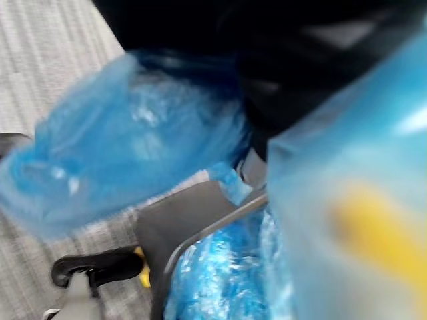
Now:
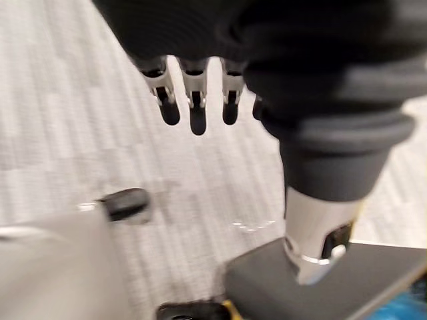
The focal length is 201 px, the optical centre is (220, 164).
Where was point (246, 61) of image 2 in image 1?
on the gripper
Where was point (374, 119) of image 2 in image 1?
moved
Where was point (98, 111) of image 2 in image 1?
out of view
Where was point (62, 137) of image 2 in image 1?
out of view
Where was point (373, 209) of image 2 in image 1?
hidden
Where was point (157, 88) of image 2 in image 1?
moved
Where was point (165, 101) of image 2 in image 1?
moved
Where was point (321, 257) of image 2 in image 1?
moved
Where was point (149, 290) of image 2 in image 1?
[41, 246]
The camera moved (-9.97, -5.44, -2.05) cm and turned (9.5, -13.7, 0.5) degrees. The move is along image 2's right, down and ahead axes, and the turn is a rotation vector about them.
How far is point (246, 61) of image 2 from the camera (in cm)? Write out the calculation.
In image 1: it moves with the camera, so can't triangulate
Depth ≈ 5.7 cm
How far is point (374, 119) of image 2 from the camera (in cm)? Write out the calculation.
In image 1: it moved, so can't triangulate
Depth ≈ 5.1 cm
